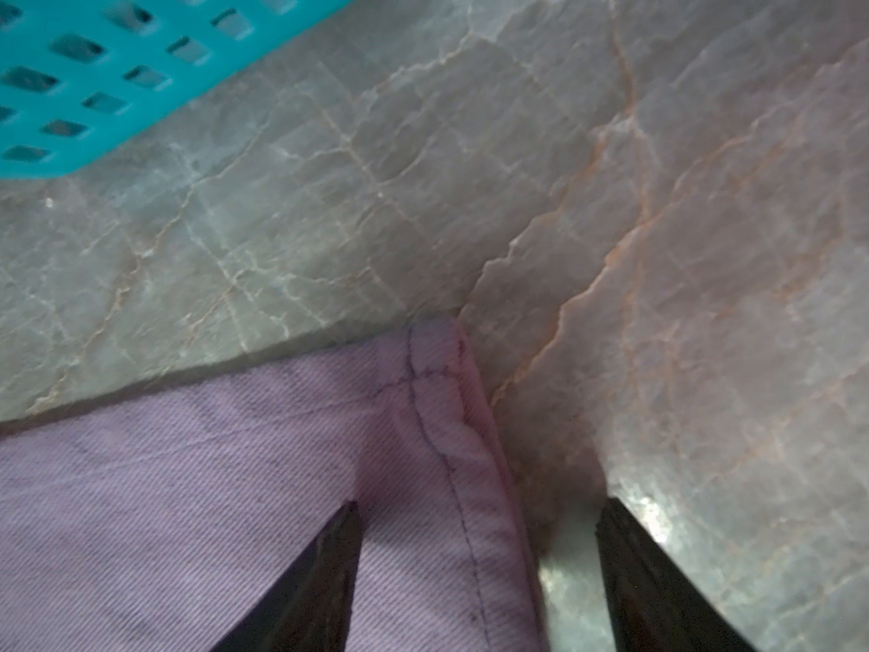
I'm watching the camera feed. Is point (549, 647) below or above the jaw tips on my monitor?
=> Below.
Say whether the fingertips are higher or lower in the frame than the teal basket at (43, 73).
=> Lower.
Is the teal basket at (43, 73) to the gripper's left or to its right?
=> Left.
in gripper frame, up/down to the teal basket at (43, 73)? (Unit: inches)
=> Up 4 in.
